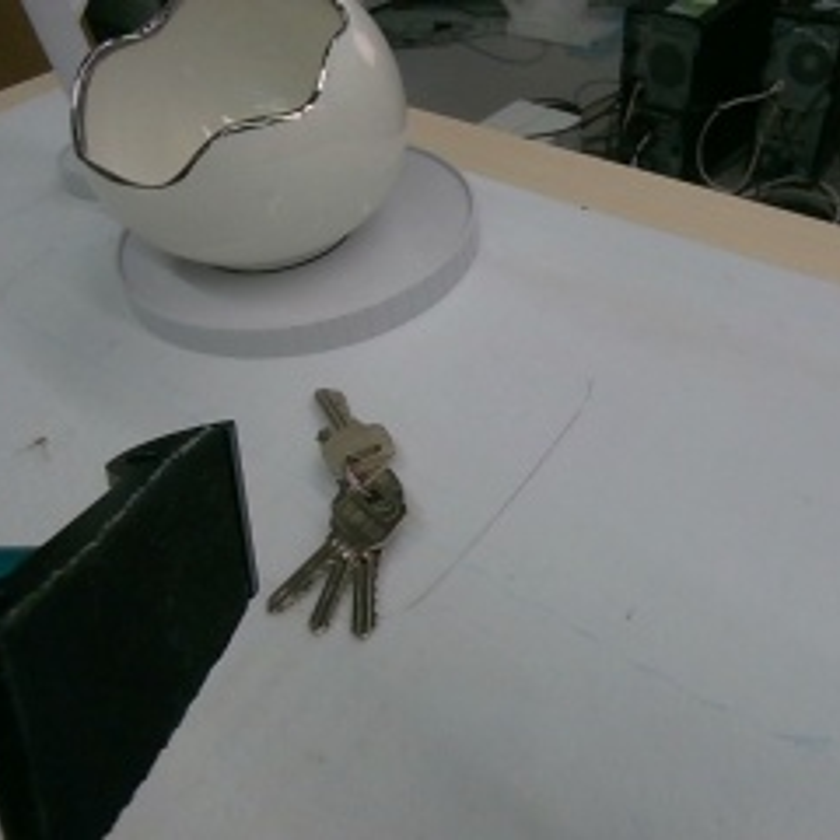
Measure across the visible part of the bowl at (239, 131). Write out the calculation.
Actual size ≈ 13.3 cm
Edge pixels: (68, 134), (404, 134)
Size in pixels = 404 - 68 = 336 px
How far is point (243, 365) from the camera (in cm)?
30.9
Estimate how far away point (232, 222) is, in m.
0.285
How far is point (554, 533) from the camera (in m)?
0.245
